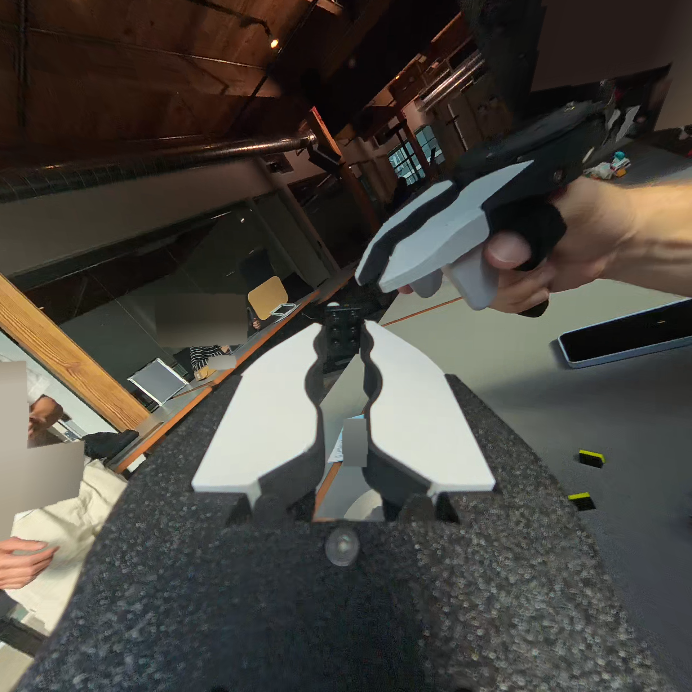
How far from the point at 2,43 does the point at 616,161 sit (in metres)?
3.732

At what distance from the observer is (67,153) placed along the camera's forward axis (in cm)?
318.8

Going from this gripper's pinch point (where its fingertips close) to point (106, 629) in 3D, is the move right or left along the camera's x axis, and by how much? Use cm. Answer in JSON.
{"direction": "left", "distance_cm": 3.4}

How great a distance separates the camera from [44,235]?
9.717ft

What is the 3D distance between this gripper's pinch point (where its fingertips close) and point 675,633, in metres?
0.261

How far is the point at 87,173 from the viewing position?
255.3cm

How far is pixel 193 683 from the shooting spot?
0.121ft

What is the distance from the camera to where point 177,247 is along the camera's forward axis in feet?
13.162

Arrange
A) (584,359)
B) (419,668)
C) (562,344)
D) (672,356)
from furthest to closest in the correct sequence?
(562,344) → (584,359) → (672,356) → (419,668)

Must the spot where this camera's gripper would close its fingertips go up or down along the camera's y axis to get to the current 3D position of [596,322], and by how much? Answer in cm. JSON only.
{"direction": "up", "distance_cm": 2.3}

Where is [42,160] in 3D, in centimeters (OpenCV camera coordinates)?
(-314.2, -192.1, 300.8)

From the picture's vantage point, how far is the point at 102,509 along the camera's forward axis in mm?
975

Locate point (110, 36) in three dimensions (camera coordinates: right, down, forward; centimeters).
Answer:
(-204.7, -268.9, 252.3)

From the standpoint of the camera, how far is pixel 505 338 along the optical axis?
495 mm

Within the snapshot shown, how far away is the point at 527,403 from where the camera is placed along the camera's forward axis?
1.181 ft

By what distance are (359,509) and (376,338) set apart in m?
0.318

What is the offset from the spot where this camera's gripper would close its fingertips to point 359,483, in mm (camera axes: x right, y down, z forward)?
(20, 204, 267)

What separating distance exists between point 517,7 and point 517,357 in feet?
1.288

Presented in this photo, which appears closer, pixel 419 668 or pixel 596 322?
pixel 419 668

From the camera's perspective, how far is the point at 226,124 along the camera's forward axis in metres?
4.711

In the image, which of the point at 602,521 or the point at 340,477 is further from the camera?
the point at 340,477

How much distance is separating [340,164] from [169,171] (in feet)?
6.330

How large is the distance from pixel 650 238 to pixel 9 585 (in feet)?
3.717

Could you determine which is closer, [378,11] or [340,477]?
[340,477]

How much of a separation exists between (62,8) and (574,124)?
12.608 ft

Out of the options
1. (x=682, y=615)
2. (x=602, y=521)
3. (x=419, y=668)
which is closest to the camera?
(x=419, y=668)

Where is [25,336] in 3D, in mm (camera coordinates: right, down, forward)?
(-1926, -57, 1746)
